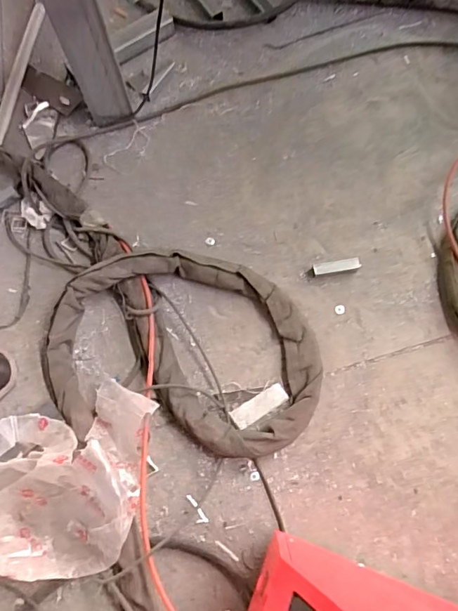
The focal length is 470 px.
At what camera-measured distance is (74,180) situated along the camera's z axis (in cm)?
88.7

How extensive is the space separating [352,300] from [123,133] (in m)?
0.536

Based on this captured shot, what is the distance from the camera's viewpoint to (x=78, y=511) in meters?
0.710

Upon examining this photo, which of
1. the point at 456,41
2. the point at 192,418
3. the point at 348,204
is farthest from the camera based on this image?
the point at 456,41

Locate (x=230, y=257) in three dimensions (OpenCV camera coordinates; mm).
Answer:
(2, -88, 849)

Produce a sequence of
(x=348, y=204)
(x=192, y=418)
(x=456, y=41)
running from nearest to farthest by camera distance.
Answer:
(x=192, y=418), (x=348, y=204), (x=456, y=41)

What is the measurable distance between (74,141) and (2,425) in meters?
0.532

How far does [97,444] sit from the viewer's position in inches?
27.95

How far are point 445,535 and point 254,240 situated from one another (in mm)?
572

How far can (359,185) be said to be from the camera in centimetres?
87.6

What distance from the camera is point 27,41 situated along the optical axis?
3.083 ft

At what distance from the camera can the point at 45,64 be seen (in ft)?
3.067

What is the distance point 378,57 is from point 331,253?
1.412ft

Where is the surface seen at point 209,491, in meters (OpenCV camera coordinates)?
(-0.031, 0.297, 0.743)

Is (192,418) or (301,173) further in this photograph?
(301,173)

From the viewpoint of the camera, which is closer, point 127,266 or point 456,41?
point 127,266

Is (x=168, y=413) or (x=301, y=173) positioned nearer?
(x=168, y=413)

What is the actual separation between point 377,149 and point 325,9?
33.1 centimetres

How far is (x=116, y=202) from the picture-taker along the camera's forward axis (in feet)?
2.891

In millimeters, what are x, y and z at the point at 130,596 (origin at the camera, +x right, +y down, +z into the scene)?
(-146, 431, 690)

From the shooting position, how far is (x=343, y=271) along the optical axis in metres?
0.829

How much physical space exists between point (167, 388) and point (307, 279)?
31.1cm

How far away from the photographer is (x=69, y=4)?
70.6cm
